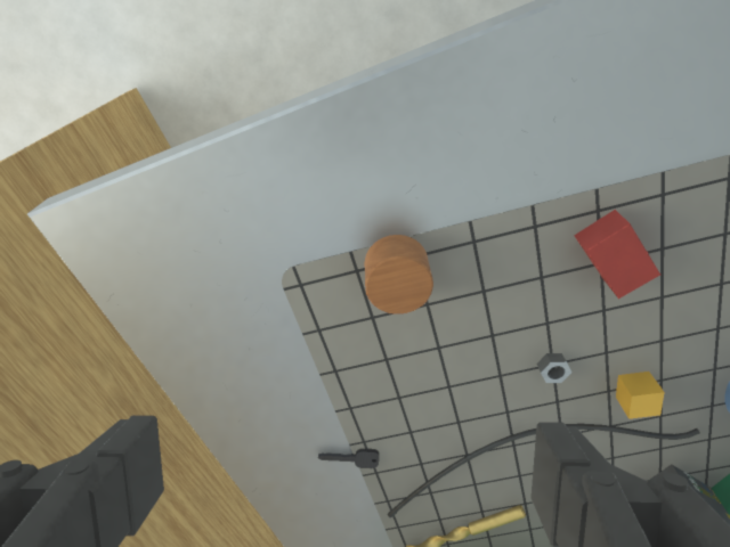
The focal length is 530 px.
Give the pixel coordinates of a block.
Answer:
[617,253]

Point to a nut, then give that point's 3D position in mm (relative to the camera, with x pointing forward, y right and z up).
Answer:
(556,373), at (381, 138, -72)

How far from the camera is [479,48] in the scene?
0.27 metres

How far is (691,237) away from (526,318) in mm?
113

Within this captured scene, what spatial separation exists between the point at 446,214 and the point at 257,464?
262 mm

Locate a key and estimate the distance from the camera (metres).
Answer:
(359,457), 0.423 metres

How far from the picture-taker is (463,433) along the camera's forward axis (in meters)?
0.42

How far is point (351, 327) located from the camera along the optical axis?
0.36m

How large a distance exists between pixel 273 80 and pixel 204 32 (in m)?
0.16

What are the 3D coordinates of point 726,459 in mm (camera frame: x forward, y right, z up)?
(437, 300, -155)

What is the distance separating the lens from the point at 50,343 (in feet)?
2.16

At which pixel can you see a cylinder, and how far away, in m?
[397,275], 0.307 m

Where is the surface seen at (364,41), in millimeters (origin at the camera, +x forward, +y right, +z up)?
(1057, -1, 467)

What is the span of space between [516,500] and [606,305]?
0.679 ft

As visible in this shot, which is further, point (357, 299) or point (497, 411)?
point (497, 411)

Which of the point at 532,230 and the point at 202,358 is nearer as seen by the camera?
the point at 532,230

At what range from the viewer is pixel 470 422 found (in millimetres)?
410

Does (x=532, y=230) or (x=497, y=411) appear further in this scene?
(x=497, y=411)

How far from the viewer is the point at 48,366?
645 mm

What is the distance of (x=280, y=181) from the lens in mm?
309

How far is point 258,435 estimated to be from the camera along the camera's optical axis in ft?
1.36
